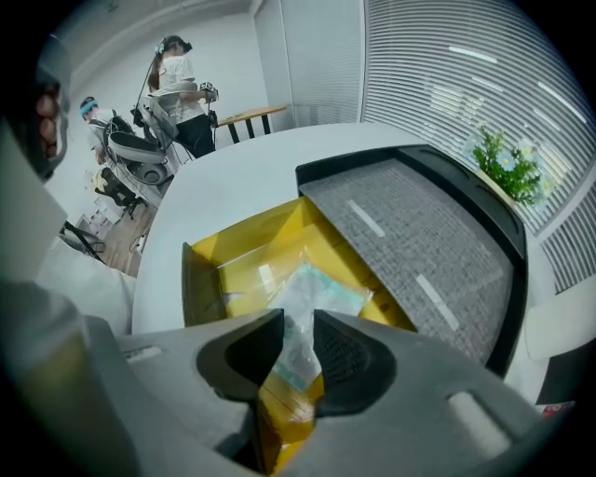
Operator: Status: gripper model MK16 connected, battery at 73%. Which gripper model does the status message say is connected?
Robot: MK16
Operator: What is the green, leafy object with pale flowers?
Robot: It is a plant with pale flowers.
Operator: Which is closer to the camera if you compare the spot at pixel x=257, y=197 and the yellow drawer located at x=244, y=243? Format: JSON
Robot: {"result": "yellow drawer located at x=244, y=243"}
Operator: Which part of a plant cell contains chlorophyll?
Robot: The chloroplast
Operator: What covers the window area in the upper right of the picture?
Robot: Horizontal blinds
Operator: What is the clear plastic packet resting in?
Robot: The packet is resting in a yellow container.
